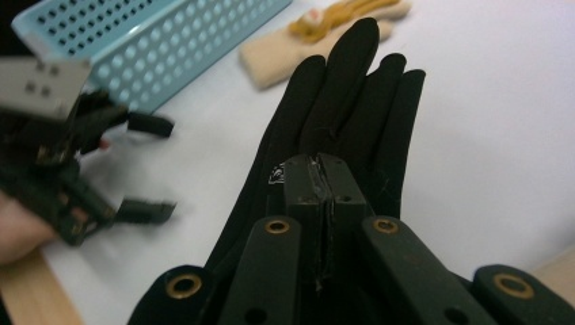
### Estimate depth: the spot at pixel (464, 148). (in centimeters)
approx. 23.2 centimetres

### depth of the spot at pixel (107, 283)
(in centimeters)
approx. 23.0 centimetres

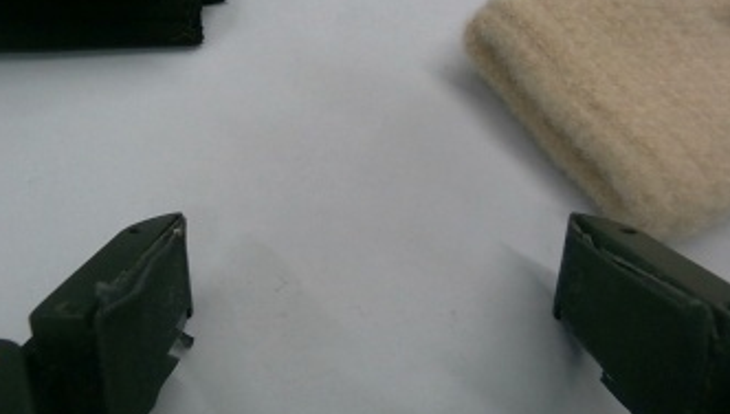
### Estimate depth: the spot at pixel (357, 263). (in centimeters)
approx. 10.9 centimetres

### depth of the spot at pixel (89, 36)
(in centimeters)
approx. 13.4 centimetres

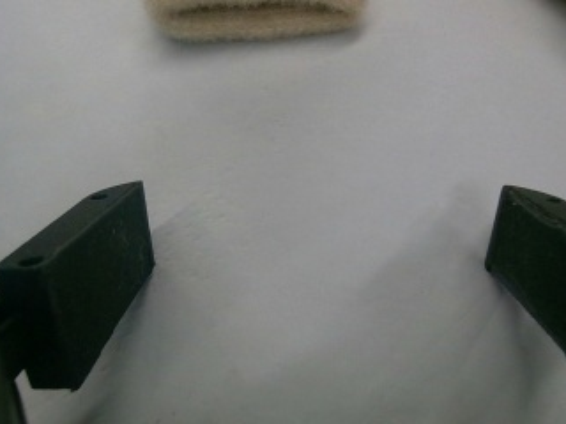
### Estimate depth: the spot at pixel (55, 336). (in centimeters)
approx. 6.3 centimetres

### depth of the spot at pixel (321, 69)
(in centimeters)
approx. 12.9 centimetres

